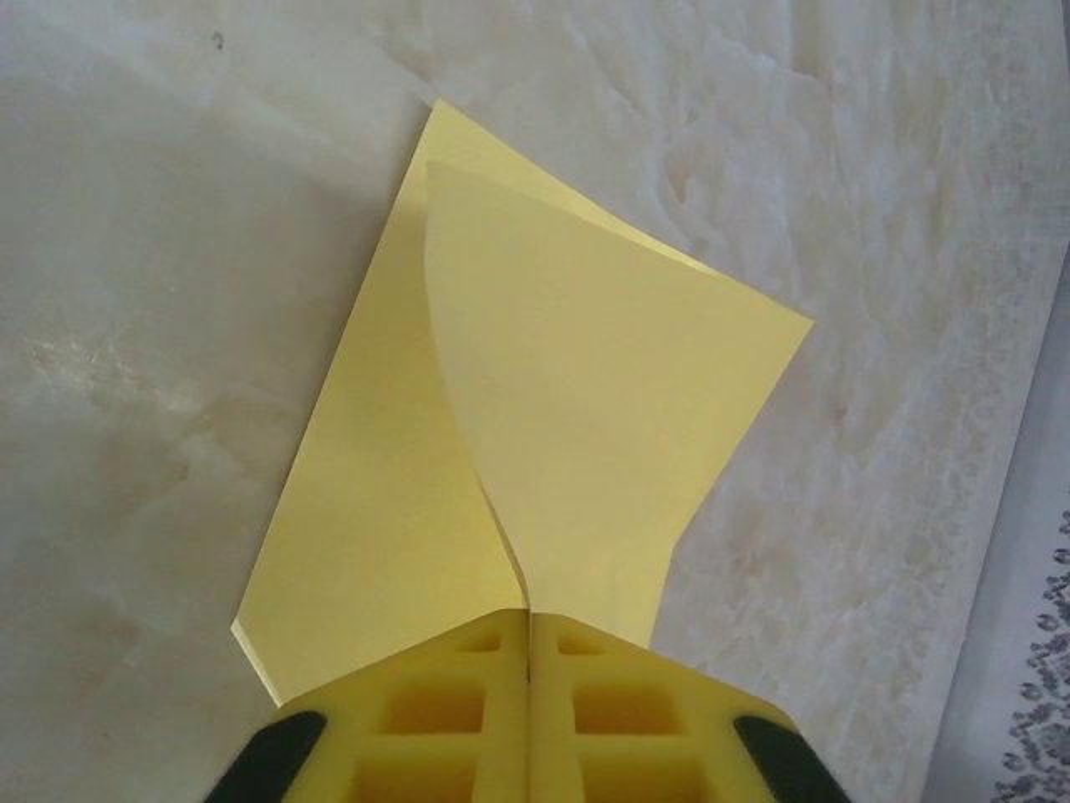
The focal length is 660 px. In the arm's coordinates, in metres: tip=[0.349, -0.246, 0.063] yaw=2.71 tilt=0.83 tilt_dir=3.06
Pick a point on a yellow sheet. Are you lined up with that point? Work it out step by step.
Yellow sheet: at (607, 367)
Going straight down, the gripper lands at: (354, 551)
Error right in the picture ≈ 0.073 m
Error up in the picture ≈ 0.029 m
Picture right, in the arm's axes = (cos(yaw), sin(yaw)) = (cos(2.71), sin(2.71)) = (-0.908, 0.418)
Picture up, in the arm's axes = (-sin(yaw), cos(yaw)) = (-0.418, -0.908)
Move = error right × picture right + error up × picture up = 0.073 × (-0.908, 0.418) + 0.029 × (-0.418, -0.908) = (-0.078, 0.004) m
New position = tip + move = (0.349, -0.246) + (-0.078, 0.004) = (0.271, -0.242) m
Length of the move = √((-0.078)² + 0.004²) = 0.078 m
Lined up (within 0.02 m)? 0.078 ≥ 0.02, so no
